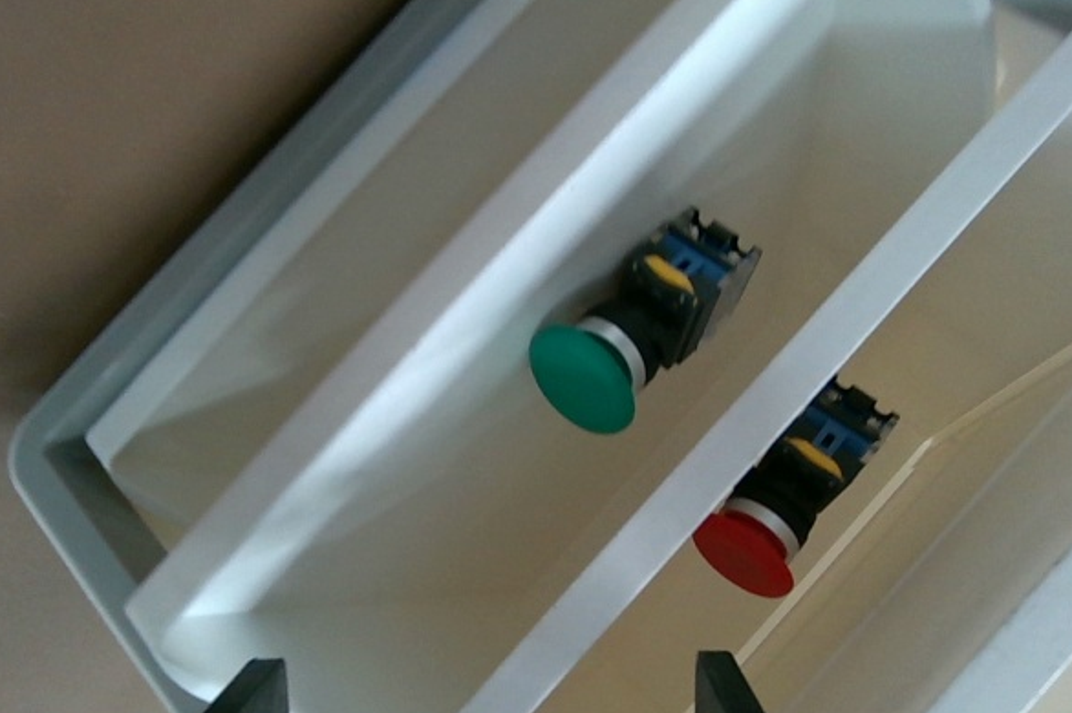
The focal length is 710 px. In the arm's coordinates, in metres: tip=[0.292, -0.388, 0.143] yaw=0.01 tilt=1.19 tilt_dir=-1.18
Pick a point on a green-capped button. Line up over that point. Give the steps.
Green-capped button: pixel (580, 373)
Where the gripper would land: (204, 340)
Offset right in the picture ≈ 0.072 m
Offset up in the picture ≈ -0.005 m
Picture right, in the arm's axes = (cos(yaw), sin(yaw)) = (cos(0.01), sin(0.01)) = (1.000, 0.010)
Picture up, in the arm's axes = (-sin(yaw), cos(yaw)) = (-0.010, 1.000)
Move = offset right * picture right + offset up * picture up = 0.072 * (1.000, 0.010) + (-0.005) * (-0.010, 1.000) = (0.072, -0.004) m
Goal = tip + move = (0.292, -0.388) + (0.072, -0.004) = (0.364, -0.392) m
Length of the move = sqrt(0.072^2 + (-0.004)^2) = 0.072 m
Already lined up (within 0.02 m)? 0.072 >= 0.02, so no
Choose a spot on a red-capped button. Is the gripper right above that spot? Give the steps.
Red-capped button: pixel (743, 551)
Where the gripper would land: (204, 340)
Offset right in the picture ≈ 0.088 m
Offset up in the picture ≈ -0.067 m
Picture right, in the arm's axes = (cos(yaw), sin(yaw)) = (cos(0.01), sin(0.01)) = (1.000, 0.010)
Picture up, in the arm's axes = (-sin(yaw), cos(yaw)) = (-0.010, 1.000)
Move = offset right * picture right + offset up * picture up = 0.088 * (1.000, 0.010) + (-0.067) * (-0.010, 1.000) = (0.089, -0.066) m
Goal = tip + move = (0.292, -0.388) + (0.089, -0.066) = (0.381, -0.454) m
Length of the move = sqrt(0.089^2 + (-0.066)^2) = 0.111 m
Lined up (within 0.02 m)? 0.111 >= 0.02, so no
